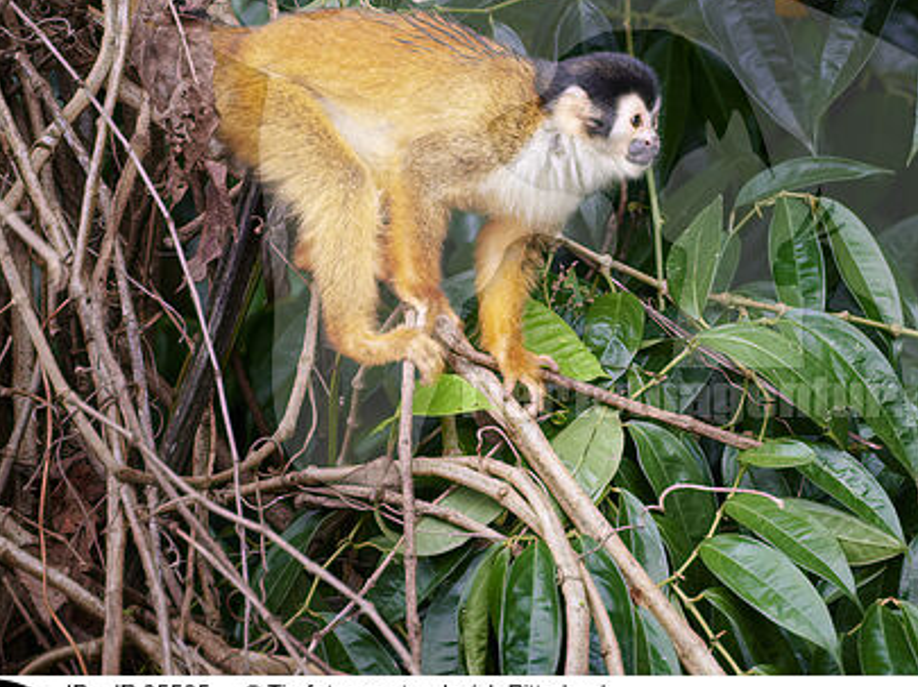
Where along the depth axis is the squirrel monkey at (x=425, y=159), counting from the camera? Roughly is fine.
1.02 m

